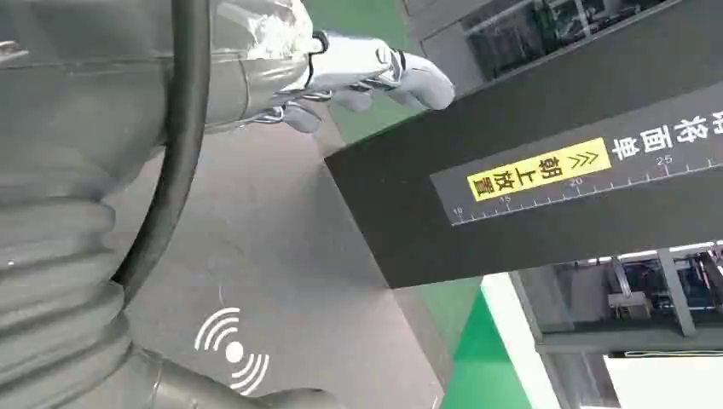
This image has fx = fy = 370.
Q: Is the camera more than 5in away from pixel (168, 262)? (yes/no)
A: yes
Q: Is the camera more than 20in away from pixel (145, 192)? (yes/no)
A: no
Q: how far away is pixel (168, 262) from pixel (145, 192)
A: 5.0cm
